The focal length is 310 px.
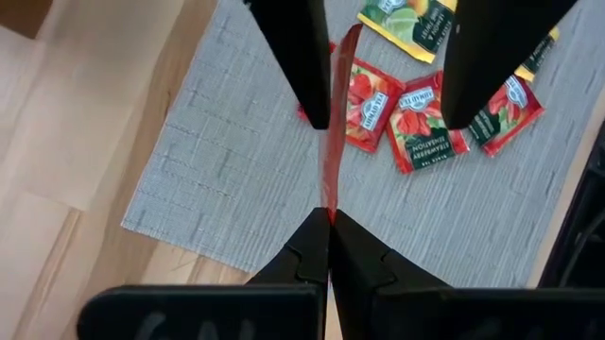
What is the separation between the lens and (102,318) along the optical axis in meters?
0.034

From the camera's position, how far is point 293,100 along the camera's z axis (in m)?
0.258

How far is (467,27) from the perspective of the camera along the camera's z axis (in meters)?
0.069

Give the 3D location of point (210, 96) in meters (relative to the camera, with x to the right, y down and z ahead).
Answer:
(-0.076, -0.061, 0.246)

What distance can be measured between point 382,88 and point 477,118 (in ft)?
0.314

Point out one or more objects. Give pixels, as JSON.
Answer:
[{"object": "red sachet", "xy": [330, 202]}]

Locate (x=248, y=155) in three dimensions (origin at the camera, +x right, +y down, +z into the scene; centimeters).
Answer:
(-4.7, -1.4, 25.3)

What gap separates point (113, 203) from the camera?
23.6 centimetres

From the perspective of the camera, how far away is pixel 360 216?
272 millimetres

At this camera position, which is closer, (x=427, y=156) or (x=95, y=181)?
(x=95, y=181)

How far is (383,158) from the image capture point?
10.78 inches

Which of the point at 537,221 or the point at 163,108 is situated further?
the point at 537,221

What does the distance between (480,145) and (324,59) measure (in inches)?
10.47

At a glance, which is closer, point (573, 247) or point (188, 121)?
point (188, 121)

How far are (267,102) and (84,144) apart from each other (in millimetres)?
143

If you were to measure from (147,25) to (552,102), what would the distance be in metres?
0.382

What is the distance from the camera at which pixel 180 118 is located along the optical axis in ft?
0.796

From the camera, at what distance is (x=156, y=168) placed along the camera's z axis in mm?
241
